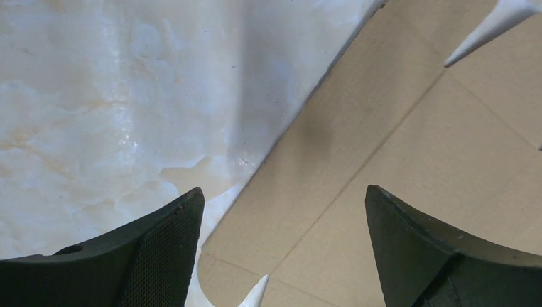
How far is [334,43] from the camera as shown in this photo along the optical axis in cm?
15.1

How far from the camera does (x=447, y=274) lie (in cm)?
7.0

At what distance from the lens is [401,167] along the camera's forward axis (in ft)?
0.601

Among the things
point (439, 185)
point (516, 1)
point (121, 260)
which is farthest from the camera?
point (439, 185)

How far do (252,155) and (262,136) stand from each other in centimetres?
1.3

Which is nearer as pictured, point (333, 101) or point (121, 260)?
point (121, 260)

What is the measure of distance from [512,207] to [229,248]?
195 mm

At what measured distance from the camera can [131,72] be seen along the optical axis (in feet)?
0.502

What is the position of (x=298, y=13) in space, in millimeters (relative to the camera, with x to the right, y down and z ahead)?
(13, -67, 145)

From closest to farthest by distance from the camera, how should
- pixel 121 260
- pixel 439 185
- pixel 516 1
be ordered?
pixel 121 260 < pixel 516 1 < pixel 439 185

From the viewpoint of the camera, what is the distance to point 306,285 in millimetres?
221

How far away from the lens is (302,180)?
184mm

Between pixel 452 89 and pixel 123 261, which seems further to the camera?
pixel 452 89

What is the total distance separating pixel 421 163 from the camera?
183mm

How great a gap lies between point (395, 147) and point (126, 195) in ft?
0.523

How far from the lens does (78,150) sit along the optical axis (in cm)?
16.9

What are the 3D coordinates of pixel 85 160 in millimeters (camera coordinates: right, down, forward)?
(-101, 4, 171)

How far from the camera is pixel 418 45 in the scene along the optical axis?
15.3 centimetres

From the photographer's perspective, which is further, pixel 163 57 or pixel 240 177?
pixel 240 177

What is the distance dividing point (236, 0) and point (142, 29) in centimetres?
4.6

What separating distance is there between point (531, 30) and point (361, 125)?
0.100 meters

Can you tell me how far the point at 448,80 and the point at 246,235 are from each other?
5.93 inches

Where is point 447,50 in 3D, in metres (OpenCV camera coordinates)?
(0.093, -0.054, 0.155)
